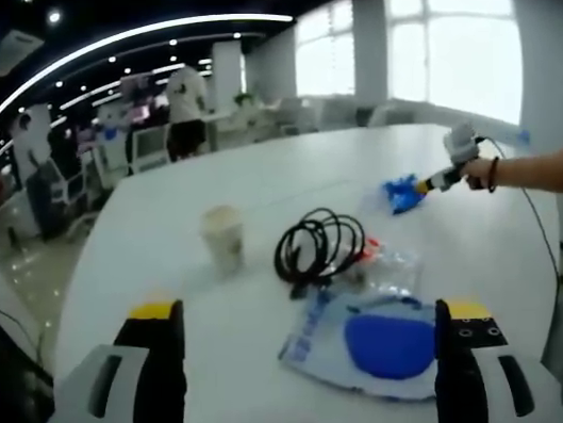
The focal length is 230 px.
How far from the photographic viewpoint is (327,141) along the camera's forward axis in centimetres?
100.1

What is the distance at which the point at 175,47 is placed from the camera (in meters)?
4.068

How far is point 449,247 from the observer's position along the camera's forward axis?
0.299 metres

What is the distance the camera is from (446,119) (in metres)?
1.778

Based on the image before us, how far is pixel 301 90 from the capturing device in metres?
4.041

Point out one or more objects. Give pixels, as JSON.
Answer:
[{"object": "black cable", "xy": [318, 249]}]

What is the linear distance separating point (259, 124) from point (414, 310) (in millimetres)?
3249

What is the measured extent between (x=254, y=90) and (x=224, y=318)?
655.6 cm

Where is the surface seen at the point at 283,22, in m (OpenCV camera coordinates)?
(-0.099, -4.170, 3.742)

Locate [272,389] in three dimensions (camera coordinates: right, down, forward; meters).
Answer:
(-0.014, 0.170, 0.167)

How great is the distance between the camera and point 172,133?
2.252 meters

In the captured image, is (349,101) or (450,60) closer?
(450,60)

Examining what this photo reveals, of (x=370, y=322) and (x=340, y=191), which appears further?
(x=340, y=191)

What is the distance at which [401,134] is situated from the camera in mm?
1112

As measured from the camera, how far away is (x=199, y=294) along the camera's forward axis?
0.932 ft

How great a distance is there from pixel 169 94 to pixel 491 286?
2.771 m

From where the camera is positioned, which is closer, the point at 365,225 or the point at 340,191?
the point at 365,225

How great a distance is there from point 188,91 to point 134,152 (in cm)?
92.6
